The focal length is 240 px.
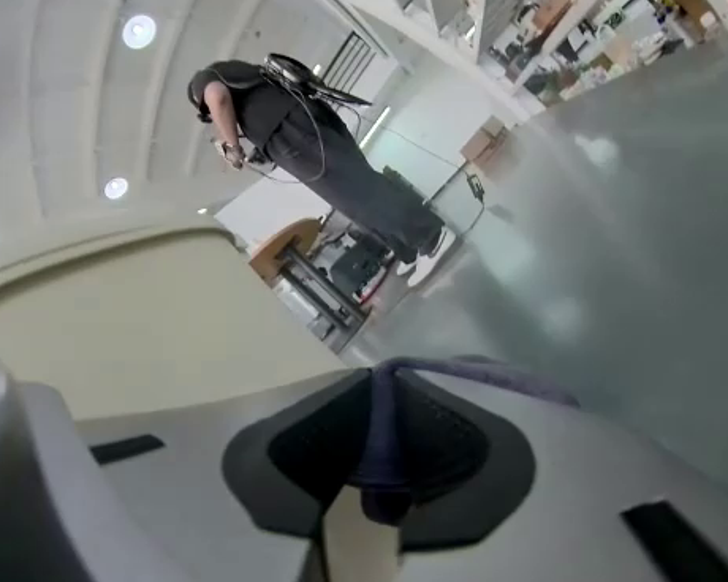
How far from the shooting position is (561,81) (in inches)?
41.56

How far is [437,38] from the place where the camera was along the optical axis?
134.0 centimetres

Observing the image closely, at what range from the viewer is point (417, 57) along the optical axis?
11.565ft

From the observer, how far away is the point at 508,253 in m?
0.560

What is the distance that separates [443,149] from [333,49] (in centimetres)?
480.7

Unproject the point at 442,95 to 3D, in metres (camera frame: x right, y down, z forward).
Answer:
(1.709, -4.265, 3.999)

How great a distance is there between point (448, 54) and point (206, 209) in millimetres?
7184

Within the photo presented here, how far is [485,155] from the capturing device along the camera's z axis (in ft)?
7.270

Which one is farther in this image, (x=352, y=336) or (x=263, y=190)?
(x=263, y=190)

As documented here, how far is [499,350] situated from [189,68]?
689.4 cm

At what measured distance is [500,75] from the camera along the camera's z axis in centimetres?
134.1

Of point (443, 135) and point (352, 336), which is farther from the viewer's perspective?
point (443, 135)

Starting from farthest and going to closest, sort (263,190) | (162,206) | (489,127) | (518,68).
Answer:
(162,206) > (263,190) > (489,127) > (518,68)

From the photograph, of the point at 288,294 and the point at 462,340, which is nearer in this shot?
the point at 462,340

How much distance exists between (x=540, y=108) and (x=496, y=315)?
7.359 ft

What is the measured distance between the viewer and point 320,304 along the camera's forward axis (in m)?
1.999

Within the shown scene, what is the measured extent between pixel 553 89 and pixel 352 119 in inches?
158.22

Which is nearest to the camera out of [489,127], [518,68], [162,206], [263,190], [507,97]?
[518,68]

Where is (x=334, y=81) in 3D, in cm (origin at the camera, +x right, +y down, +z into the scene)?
(-71.4, -446.8, 393.6)

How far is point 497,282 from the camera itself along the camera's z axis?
0.523 metres

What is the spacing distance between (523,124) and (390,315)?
85.62 inches

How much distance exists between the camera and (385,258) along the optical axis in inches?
107.11

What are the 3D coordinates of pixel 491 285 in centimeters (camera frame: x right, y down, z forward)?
(31.1, -0.7, 54.0)
